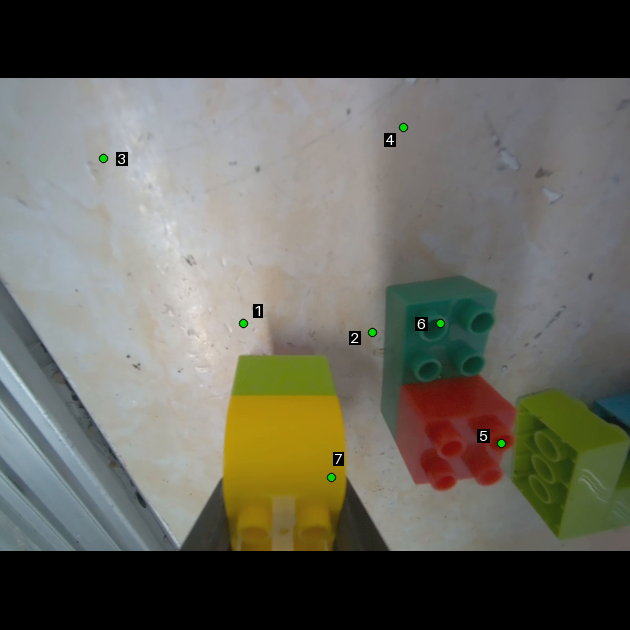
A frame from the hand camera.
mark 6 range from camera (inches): 4
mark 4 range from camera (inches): 4
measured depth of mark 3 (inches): 3
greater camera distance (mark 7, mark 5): mark 5
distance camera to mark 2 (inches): 5
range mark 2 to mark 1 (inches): 2
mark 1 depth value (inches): 4
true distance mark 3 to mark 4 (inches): 4
